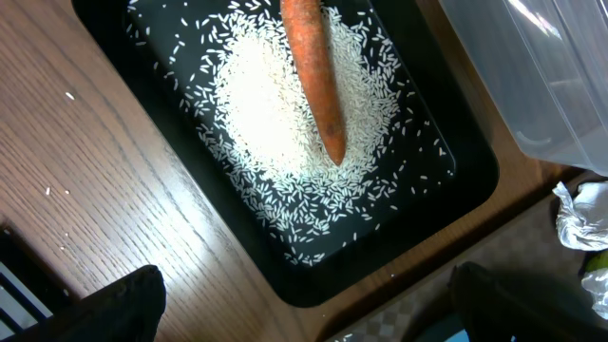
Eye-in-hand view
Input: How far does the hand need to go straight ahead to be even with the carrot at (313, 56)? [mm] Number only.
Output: 156
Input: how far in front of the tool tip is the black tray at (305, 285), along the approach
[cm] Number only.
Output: 11.4
